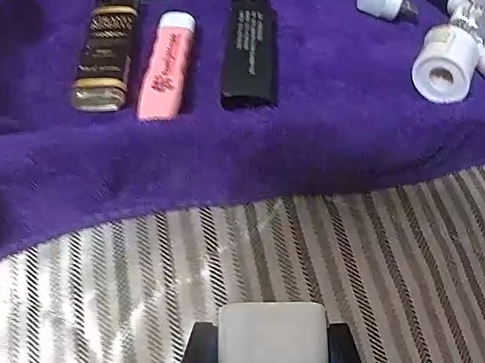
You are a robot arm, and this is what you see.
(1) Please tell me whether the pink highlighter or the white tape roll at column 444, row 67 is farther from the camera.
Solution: The white tape roll, it's more distant.
